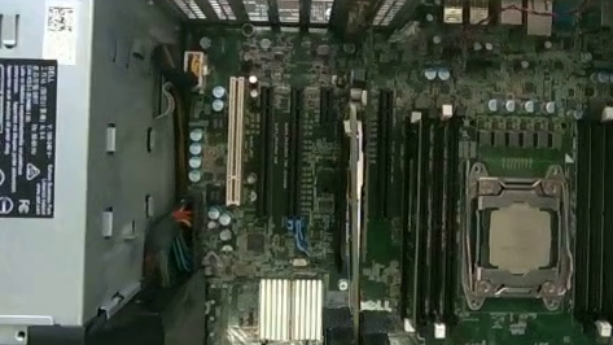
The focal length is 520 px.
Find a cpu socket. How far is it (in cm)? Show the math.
Location: (515, 232)
Edge pixels: (516, 297), (520, 178)
Span in the image = sqrt((520 - 516)^2 + (297 - 178)^2) = 119 px
True span ≈ 8.3 cm
Depth = focal length * true span / span in the image = 520 * 8.3 / 119 = 36.3 cm
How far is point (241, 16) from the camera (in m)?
0.336
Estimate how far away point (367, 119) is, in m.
0.357
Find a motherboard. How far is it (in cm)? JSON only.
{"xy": [425, 179], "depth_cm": 35.8}
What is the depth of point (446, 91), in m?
0.362
